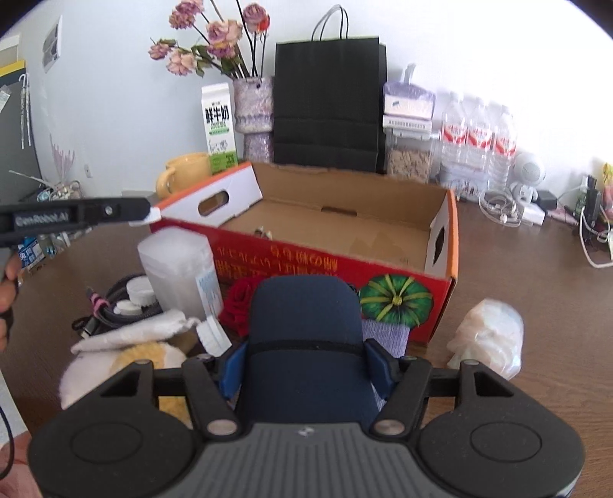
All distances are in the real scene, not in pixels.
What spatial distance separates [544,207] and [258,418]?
2.395 feet

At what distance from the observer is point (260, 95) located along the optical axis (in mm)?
579

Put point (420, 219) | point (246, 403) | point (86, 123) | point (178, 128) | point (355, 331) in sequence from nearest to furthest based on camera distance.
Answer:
point (246, 403)
point (355, 331)
point (420, 219)
point (178, 128)
point (86, 123)

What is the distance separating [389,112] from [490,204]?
0.280m

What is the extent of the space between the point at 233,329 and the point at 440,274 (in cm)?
18.0

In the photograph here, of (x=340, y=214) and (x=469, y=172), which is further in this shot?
(x=469, y=172)

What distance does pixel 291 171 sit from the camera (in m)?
0.435

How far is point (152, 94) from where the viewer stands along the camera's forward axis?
31.30 inches

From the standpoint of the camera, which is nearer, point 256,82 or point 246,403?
point 246,403

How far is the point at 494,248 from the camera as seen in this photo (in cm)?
35.7

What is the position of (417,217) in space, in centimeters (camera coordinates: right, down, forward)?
(15.9, -8.6, 38.8)

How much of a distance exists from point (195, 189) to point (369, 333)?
0.296 meters

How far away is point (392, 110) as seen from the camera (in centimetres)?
47.5

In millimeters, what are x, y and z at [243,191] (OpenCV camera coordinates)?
(-105, -139, 444)

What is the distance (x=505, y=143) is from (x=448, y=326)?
0.517m

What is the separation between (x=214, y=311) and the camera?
23.2cm

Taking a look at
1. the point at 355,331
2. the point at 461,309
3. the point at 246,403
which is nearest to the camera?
the point at 246,403

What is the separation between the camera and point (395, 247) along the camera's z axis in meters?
0.351

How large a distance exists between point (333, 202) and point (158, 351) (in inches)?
13.83

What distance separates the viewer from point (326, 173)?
0.413 meters

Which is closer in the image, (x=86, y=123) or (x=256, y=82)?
(x=256, y=82)

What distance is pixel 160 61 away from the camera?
703 millimetres

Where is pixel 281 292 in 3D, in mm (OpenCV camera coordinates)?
(-13, 8, 144)
